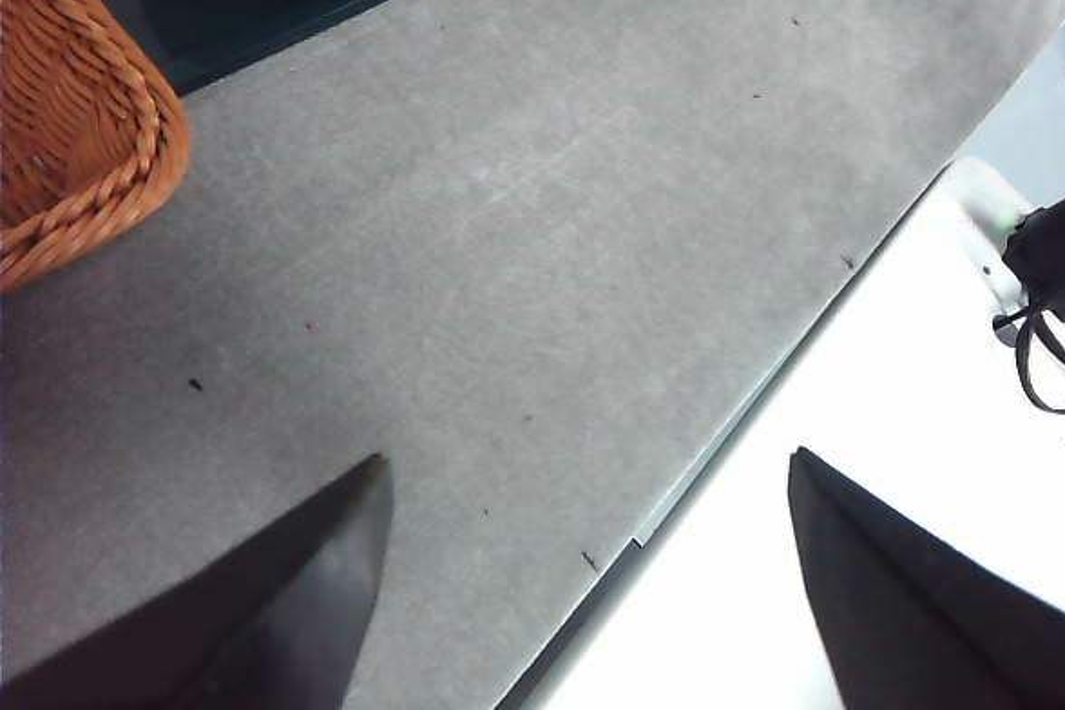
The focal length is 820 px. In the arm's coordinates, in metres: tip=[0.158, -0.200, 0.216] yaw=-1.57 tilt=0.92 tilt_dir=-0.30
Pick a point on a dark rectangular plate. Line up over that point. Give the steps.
Dark rectangular plate: pixel (200, 11)
Spot straight below the gripper: (388, 622)
Error right in the picture: about -0.106 m
Error up in the picture: about 0.226 m
Picture right, in the arm's axes = (cos(yaw), sin(yaw)) = (cos(-1.57), sin(-1.57)) = (0.001, -1.000)
Picture up, in the arm's axes = (-sin(yaw), cos(yaw)) = (1.000, 0.001)
Move = error right * picture right + error up * picture up = -0.106 * (0.001, -1.000) + 0.226 * (1.000, 0.001) = (0.226, 0.106) m
New position = tip + move = (0.158, -0.200) + (0.226, 0.106) = (0.384, -0.094) m
Length of the move = sqrt(0.226^2 + 0.106^2) = 0.250 m
Already lined up (within 0.02 m)? 0.250 >= 0.02, so no
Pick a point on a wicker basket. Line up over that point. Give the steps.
Wicker basket: pixel (95, 131)
Spot straight below the gripper: (388, 622)
Error right in the picture: about -0.117 m
Error up in the picture: about 0.135 m
Picture right, in the arm's axes = (cos(yaw), sin(yaw)) = (cos(-1.57), sin(-1.57)) = (0.001, -1.000)
Picture up, in the arm's axes = (-sin(yaw), cos(yaw)) = (1.000, 0.001)
Move = error right * picture right + error up * picture up = -0.117 * (0.001, -1.000) + 0.135 * (1.000, 0.001) = (0.135, 0.117) m
New position = tip + move = (0.158, -0.200) + (0.135, 0.117) = (0.293, -0.083) m
Length of the move = sqrt(0.135^2 + 0.117^2) = 0.179 m
Already lined up (within 0.02 m)? 0.179 >= 0.02, so no
